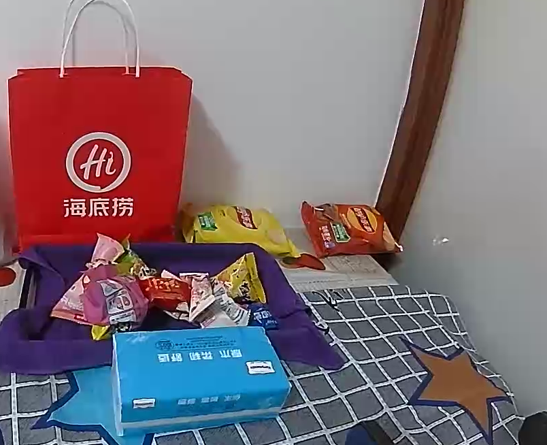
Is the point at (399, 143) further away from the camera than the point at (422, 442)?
yep
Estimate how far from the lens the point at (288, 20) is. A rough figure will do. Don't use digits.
sixty-two centimetres
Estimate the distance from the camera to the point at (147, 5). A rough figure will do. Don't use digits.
fifty-two centimetres
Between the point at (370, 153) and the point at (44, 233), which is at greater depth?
the point at (370, 153)
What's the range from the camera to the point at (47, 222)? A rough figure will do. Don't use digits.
fifty-one centimetres
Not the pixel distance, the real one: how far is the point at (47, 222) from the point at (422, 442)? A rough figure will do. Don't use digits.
fifty-four centimetres
